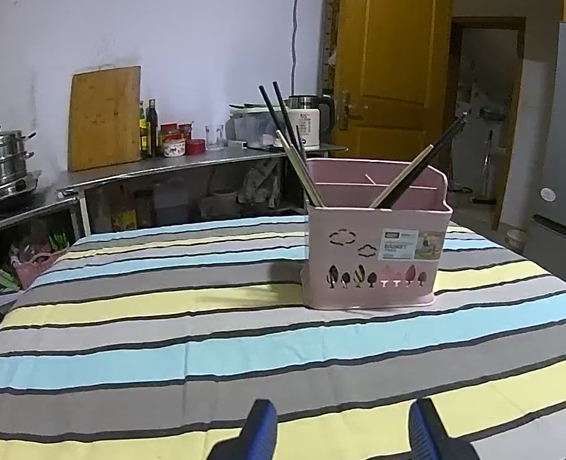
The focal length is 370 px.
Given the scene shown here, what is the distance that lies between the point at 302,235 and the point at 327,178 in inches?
7.11

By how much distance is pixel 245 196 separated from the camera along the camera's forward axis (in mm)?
1793

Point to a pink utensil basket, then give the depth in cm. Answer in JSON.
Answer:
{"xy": [376, 249], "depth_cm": 36.1}

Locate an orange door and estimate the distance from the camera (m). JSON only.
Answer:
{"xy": [388, 37], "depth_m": 1.706}

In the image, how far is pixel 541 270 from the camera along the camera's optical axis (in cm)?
44.2

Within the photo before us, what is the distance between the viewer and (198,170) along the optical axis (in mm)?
1735

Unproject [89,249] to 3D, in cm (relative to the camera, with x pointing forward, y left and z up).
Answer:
(58.8, 34.0, -1.7)

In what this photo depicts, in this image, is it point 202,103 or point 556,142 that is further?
point 202,103

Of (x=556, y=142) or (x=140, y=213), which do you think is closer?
(x=556, y=142)

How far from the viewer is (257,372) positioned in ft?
0.92

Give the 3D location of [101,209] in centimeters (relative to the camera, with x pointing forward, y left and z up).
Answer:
(143.0, 76.1, 12.1)

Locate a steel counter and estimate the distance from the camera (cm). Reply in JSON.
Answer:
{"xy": [165, 163], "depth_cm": 134.6}

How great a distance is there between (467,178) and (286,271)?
3.93 m

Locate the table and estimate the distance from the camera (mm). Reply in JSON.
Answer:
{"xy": [165, 333], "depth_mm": 332}

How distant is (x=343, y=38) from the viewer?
62.71 inches

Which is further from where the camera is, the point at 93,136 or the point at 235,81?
the point at 235,81

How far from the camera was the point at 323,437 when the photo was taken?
0.702 feet

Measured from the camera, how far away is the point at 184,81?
163.0cm

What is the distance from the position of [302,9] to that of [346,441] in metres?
2.10

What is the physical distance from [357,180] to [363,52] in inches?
59.87

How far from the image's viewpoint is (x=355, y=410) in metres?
0.24
